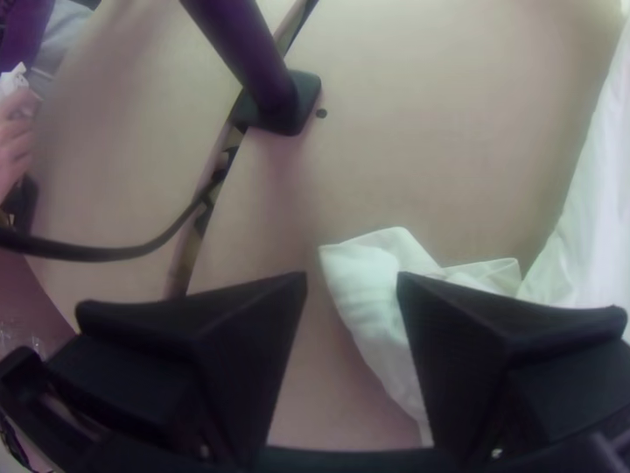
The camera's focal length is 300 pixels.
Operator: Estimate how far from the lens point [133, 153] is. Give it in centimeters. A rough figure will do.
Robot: 21 centimeters
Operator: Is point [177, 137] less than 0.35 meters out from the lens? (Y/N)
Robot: Y
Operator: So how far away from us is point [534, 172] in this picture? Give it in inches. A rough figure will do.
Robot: 6 inches
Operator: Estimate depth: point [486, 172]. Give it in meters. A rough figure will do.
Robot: 0.16 meters
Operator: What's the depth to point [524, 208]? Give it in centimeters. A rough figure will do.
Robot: 15 centimeters
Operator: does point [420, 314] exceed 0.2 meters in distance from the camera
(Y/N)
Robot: N
